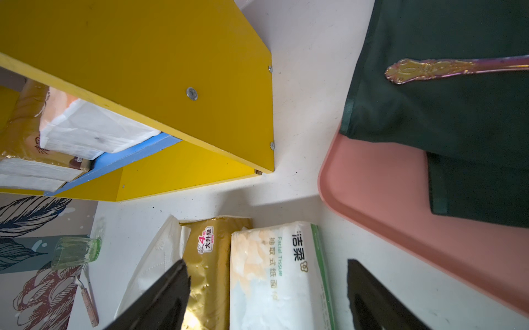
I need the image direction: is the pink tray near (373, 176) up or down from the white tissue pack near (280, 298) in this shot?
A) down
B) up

B

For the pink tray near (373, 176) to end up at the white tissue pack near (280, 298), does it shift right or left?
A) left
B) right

A

